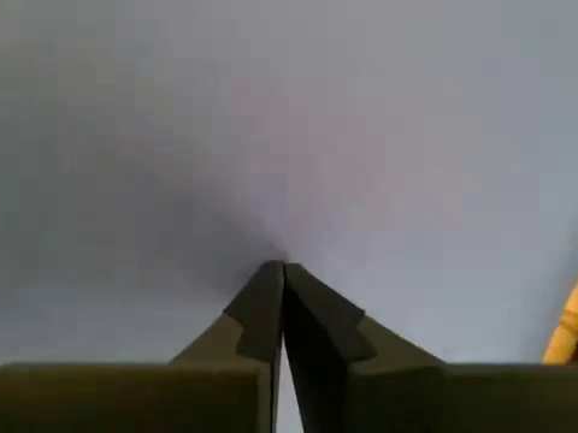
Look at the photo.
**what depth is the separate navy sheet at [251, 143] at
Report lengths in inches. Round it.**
4 inches

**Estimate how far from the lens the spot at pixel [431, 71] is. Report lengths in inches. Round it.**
5 inches

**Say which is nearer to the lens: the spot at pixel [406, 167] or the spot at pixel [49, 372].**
the spot at pixel [49, 372]

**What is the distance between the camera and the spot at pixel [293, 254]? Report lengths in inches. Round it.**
4 inches

